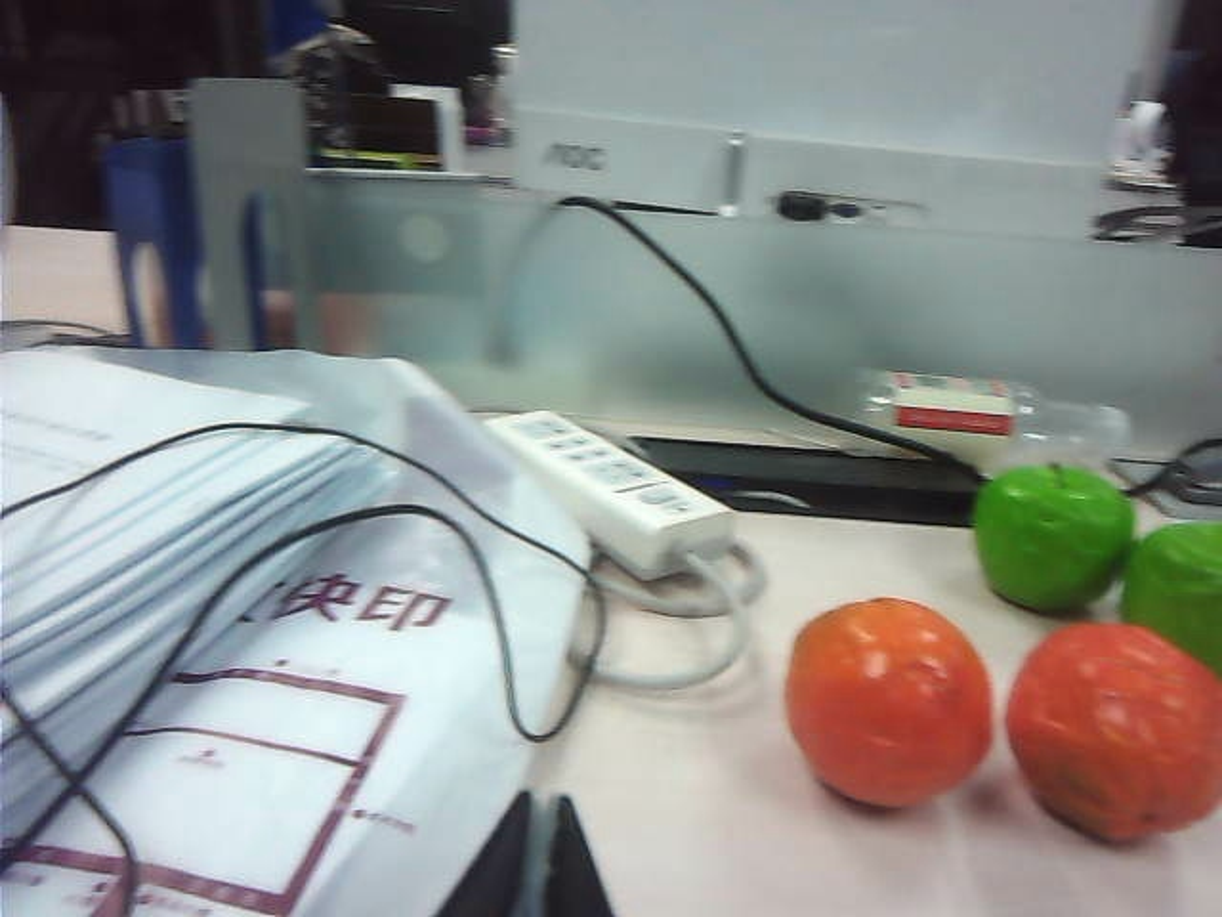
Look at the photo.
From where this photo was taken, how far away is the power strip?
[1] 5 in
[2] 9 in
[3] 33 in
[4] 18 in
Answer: [4] 18 in
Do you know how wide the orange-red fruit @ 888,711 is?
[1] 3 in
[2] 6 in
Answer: [1] 3 in
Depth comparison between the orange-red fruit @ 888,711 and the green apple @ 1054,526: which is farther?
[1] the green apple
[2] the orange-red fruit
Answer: [1] the green apple
